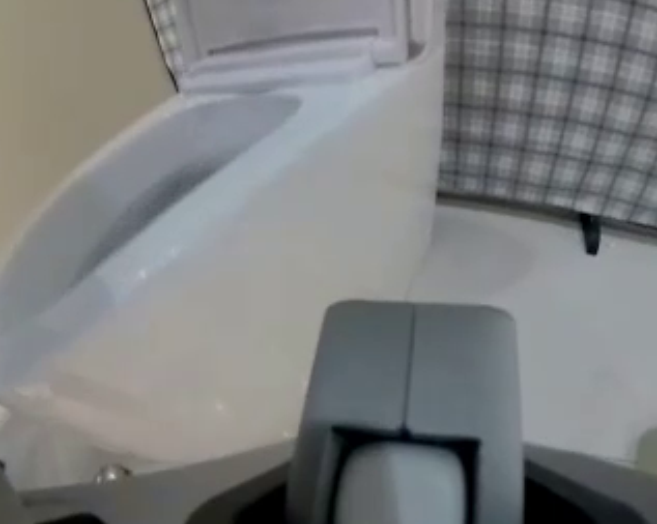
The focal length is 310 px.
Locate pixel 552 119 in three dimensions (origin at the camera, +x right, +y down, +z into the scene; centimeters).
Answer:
(43.4, -30.6, 50.1)

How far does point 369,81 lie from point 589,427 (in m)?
0.600

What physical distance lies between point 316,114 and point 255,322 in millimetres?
185

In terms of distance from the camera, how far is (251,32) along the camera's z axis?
40.9cm

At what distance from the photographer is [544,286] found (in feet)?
1.803

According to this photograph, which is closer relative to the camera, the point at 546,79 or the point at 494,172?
the point at 546,79

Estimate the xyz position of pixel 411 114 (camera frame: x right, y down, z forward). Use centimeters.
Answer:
(9.7, -18.8, 36.8)

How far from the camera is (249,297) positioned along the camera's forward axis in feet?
0.763

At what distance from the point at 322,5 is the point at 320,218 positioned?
0.285m

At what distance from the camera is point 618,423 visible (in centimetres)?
33.2

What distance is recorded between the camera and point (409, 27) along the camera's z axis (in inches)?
11.83

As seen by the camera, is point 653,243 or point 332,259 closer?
point 332,259

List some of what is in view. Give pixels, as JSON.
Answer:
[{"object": "toilet brush handle", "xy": [403, 506]}]

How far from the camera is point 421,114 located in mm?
396

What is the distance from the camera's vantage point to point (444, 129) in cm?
65.0

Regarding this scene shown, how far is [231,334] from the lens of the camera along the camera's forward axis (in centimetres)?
22.7

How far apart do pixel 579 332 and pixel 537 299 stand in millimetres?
109

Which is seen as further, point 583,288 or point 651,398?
point 583,288
